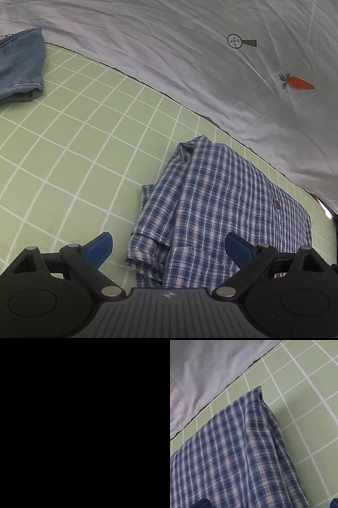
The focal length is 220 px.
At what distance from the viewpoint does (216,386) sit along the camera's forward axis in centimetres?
30.8

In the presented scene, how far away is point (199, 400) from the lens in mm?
321

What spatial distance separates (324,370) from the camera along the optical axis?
0.769ft

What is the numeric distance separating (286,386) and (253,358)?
59 mm

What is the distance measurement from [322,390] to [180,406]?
216 millimetres

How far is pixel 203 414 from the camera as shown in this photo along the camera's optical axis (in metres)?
0.327

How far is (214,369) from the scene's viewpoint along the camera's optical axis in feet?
0.958

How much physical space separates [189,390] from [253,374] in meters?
0.098

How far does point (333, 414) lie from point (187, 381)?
206 millimetres

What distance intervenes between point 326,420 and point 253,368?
132mm

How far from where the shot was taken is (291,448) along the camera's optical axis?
214mm

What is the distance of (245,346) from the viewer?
0.874ft

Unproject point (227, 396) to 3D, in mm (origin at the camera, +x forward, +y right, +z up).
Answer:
(310, -38, 39)

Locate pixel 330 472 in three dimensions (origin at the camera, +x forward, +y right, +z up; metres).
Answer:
(0.175, 0.065, -0.041)

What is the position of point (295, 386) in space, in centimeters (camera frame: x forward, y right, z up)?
(25.2, 4.9, 4.5)

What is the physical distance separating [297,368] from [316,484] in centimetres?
15.0

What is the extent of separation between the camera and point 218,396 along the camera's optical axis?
318 mm

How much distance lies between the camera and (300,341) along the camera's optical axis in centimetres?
26.0
